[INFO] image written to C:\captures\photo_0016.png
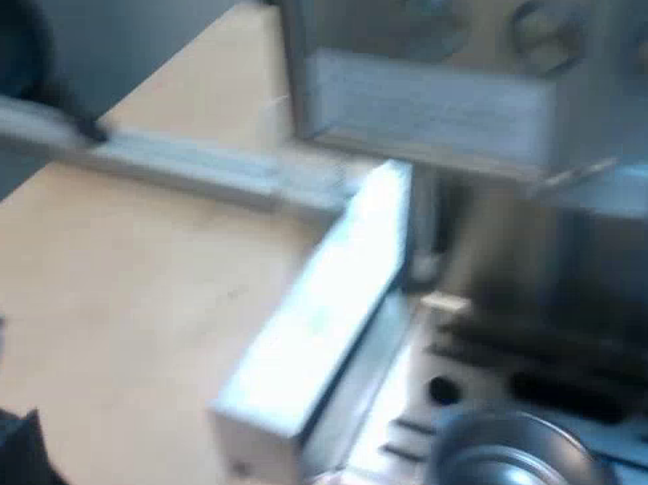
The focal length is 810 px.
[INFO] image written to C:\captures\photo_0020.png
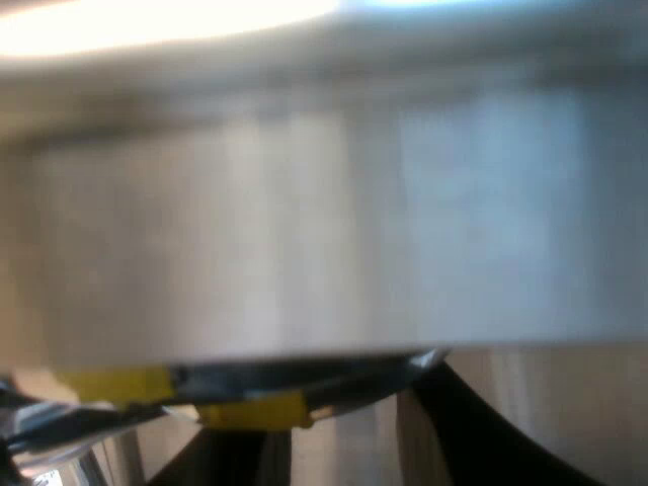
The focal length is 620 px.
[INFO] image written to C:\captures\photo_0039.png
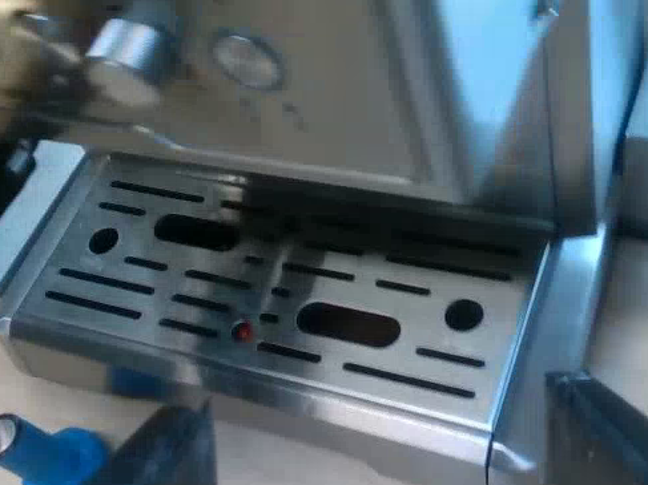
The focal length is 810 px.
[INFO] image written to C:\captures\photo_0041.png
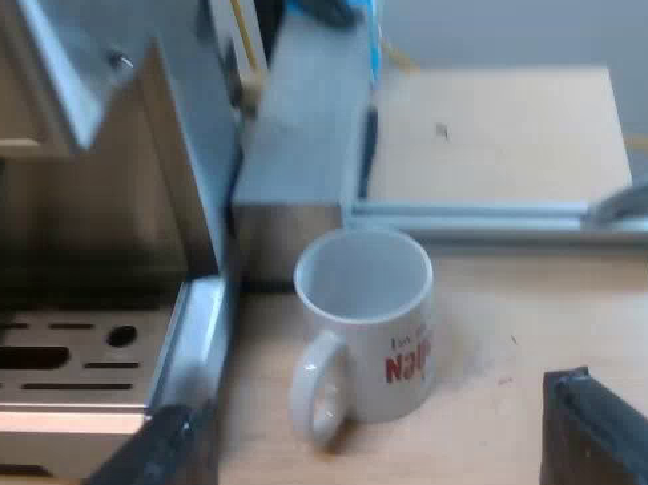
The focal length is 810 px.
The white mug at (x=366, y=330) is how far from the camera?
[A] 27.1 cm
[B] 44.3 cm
[B] 44.3 cm
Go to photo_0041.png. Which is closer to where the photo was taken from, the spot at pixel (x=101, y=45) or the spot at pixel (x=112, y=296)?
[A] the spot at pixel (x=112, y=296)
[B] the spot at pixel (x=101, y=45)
[B] the spot at pixel (x=101, y=45)
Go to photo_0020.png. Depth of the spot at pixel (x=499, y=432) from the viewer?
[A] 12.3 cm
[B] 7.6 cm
[B] 7.6 cm
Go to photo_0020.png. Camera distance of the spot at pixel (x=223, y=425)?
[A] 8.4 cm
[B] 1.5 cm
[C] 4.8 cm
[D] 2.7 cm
[A] 8.4 cm
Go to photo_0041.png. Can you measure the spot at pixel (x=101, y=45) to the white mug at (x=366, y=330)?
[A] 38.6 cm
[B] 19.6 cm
[B] 19.6 cm
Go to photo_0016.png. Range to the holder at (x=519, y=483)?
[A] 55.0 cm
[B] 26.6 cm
[B] 26.6 cm
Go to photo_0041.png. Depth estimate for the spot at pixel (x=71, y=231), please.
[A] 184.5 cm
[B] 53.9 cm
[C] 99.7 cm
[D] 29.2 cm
[B] 53.9 cm
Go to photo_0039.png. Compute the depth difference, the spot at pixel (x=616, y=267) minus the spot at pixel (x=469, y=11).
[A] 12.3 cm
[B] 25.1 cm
[B] 25.1 cm
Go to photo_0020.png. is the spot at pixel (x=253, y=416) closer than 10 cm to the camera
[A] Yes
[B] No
[A] Yes
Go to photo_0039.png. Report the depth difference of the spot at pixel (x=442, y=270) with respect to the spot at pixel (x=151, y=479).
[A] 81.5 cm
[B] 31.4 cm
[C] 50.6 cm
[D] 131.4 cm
[B] 31.4 cm
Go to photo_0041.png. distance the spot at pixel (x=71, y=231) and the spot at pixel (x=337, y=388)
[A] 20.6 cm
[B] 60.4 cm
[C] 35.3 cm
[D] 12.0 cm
[A] 20.6 cm
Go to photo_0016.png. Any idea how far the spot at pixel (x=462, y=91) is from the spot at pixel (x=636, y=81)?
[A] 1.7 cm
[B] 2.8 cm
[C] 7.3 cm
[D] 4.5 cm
[D] 4.5 cm
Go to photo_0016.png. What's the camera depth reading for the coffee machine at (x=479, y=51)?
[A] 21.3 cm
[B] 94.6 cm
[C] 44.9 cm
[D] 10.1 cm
[A] 21.3 cm
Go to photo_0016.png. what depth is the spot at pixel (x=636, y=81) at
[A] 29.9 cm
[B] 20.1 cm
[B] 20.1 cm
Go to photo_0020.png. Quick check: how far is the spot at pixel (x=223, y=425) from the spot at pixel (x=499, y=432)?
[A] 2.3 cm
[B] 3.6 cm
[B] 3.6 cm
